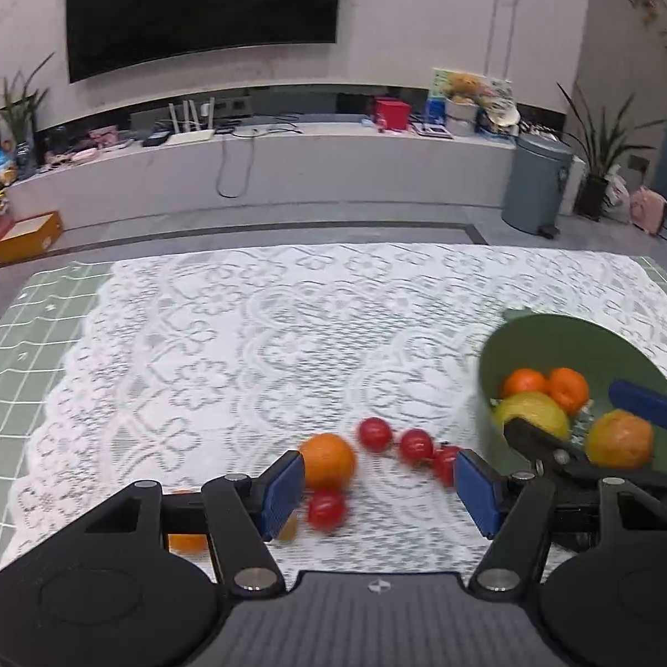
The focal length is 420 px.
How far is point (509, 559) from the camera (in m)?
0.07
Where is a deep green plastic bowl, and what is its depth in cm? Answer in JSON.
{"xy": [559, 345], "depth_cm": 37.8}
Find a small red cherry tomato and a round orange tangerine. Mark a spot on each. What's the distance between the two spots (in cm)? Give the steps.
Small red cherry tomato: pixel (326, 510), depth ≈ 27.8 cm
Round orange tangerine: pixel (328, 461), depth ≈ 29.0 cm
Offset across the image ≈ 3.4 cm
Depth offset = 29.0 - 27.8 = 1.2 cm
Distance = √(offset across the image² + depth offset²) = √(3.4² + 1.2²) = 3.6 cm
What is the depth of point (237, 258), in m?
0.55
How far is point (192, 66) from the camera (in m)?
1.34
